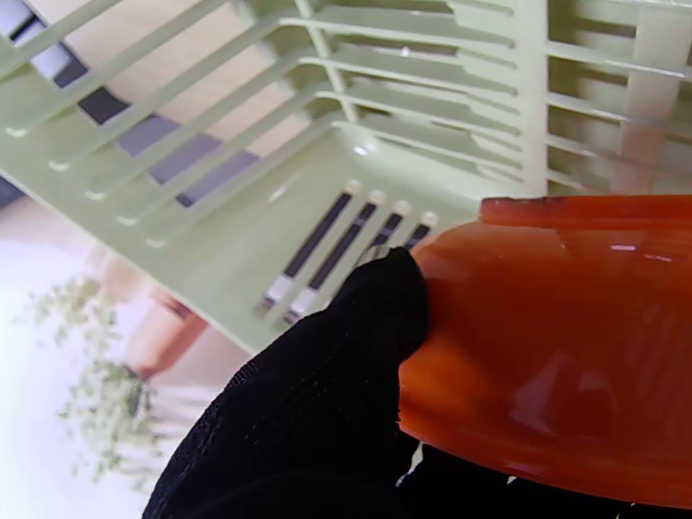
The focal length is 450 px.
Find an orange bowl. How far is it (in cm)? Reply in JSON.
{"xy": [650, 367], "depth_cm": 9.1}
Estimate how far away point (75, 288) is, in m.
0.562
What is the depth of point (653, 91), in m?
0.147
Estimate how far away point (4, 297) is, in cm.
56.6
